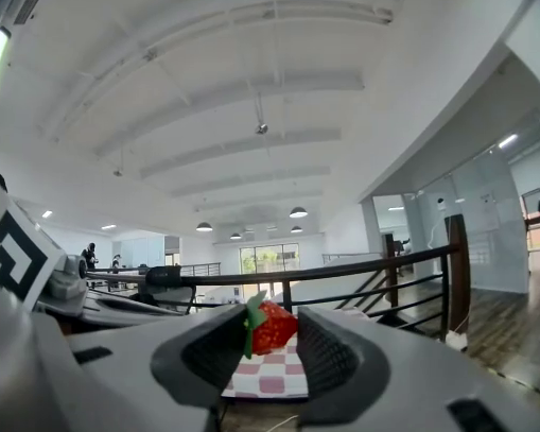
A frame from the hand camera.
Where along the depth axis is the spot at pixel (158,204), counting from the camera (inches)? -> 200.4 in
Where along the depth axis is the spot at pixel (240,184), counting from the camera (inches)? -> 194.6 in
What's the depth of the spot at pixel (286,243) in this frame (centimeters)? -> 734.1 cm
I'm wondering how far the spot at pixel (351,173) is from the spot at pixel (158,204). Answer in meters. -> 6.087 m
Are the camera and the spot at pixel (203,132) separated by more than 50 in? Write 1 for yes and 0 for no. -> 1
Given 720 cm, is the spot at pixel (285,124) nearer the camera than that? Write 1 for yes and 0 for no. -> 1
